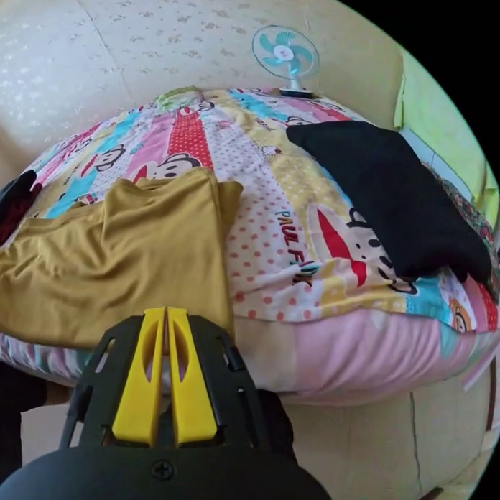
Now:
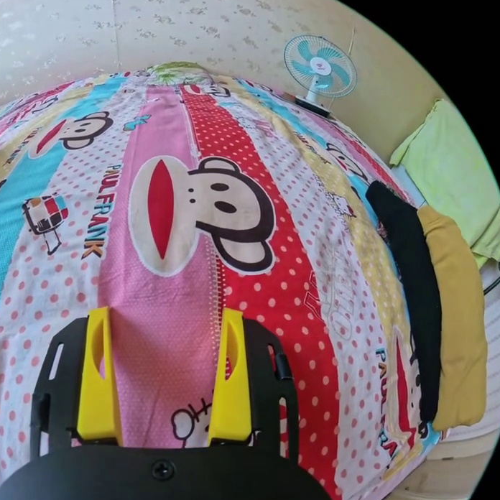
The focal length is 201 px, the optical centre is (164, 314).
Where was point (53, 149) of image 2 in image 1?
[90, 173]
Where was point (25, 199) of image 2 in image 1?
[76, 198]
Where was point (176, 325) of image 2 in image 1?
hidden
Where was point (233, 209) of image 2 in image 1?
[174, 175]
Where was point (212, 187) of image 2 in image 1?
[167, 169]
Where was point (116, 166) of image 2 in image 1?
[122, 174]
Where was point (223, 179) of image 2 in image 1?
[175, 164]
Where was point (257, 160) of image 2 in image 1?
[204, 147]
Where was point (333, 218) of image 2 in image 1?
[254, 160]
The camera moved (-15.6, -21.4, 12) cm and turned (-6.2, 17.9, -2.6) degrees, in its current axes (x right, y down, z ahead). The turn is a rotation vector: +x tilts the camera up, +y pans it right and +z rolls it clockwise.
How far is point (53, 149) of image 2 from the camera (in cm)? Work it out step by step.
In image 1: (90, 173)
Lens distortion: too large to triangulate
Estimated depth ≈ 28.0 cm
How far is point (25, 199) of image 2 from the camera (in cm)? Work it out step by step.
In image 1: (76, 198)
Lens distortion: too large to triangulate
Estimated depth ≈ 22.6 cm
